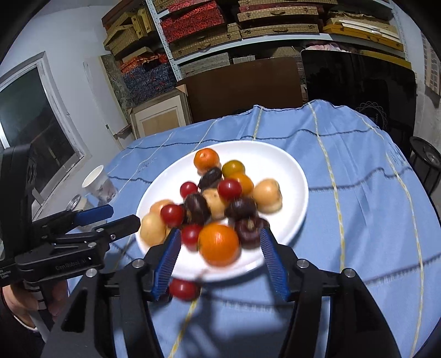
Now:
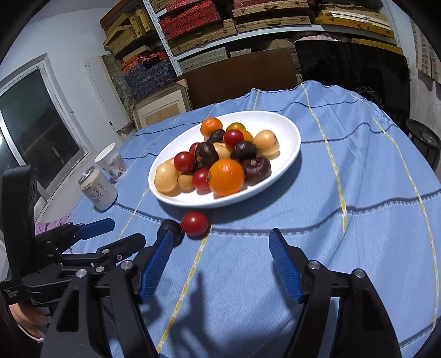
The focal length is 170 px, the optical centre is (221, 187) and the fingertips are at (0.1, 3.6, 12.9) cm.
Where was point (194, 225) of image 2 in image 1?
[182, 293]
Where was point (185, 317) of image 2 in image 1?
out of view
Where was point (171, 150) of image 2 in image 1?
[161, 185]
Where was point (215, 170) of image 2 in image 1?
[205, 239]
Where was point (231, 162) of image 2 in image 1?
[223, 228]
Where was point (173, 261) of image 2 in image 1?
[163, 320]
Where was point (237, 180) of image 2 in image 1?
[230, 250]
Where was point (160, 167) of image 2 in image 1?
[145, 219]
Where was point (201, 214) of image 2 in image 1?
[189, 284]
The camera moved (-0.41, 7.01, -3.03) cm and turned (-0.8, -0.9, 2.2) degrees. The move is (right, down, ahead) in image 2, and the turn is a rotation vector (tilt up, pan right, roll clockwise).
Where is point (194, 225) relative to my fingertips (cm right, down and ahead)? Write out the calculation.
In image 1: (182, 293)
Lens distortion: too large to triangulate
Estimated depth ≈ 18.1 cm
Right of the camera ≈ -2.9 cm
Down from the camera ≈ 4.2 cm
Offset = (right, down, depth) − fingertips = (-2.9, 4.2, 18.1) − (0.1, 3.6, 12.9) = (-3.0, 0.6, 5.2) cm
Between the fingers? no
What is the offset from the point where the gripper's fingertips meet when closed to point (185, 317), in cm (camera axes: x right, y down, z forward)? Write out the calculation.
In image 1: out of view, so can't triangulate
Estimated depth ≈ 12.8 cm
Right of the camera ≈ -3.5 cm
Down from the camera ≈ 12.8 cm
Offset = (right, down, depth) − fingertips = (-3.5, 12.8, 12.8) − (0.1, 3.6, 12.9) = (-3.6, 9.2, -0.1) cm
Between the fingers? no
